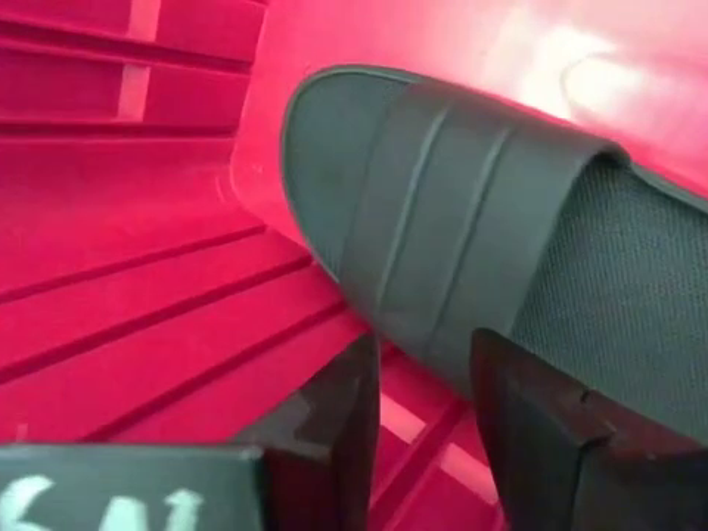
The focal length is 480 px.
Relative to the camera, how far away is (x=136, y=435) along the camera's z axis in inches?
5.06

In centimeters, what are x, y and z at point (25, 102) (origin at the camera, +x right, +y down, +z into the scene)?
(-10.7, -5.3, 16.2)

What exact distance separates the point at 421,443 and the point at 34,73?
17.2 centimetres

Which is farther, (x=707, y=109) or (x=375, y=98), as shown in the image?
(x=375, y=98)

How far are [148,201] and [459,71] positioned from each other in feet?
0.444

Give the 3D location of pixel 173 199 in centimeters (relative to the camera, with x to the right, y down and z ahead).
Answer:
(-7.8, -2.8, 21.3)

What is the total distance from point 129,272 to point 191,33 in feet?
0.319

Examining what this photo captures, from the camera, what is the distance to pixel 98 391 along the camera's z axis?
0.441ft

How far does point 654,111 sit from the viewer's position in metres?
0.144

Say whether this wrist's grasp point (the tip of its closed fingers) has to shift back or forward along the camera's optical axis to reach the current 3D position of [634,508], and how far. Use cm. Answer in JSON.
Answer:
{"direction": "back", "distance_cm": 6.2}

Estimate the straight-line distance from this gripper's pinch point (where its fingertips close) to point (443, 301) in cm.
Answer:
4.5

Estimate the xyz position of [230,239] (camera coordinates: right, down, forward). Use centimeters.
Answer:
(-5.5, -1.1, 21.8)

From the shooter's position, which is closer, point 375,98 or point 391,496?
point 391,496

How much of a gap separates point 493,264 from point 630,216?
45 millimetres

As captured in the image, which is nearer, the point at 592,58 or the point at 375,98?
the point at 592,58

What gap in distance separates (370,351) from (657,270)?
10.2cm

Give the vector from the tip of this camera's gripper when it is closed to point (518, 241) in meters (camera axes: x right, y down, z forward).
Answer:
(0.029, -0.027, 0.024)

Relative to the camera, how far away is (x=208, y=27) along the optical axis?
0.651 feet

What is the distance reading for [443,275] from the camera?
5.87 inches

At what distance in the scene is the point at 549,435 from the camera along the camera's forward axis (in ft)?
0.211

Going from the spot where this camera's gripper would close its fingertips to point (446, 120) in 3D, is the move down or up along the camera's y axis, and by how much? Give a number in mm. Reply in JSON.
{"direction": "up", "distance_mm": 64}

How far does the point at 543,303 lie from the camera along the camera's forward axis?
15.3 centimetres

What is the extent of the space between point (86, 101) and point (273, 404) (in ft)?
0.415

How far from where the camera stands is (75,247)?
0.575 ft

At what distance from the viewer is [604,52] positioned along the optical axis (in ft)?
0.496
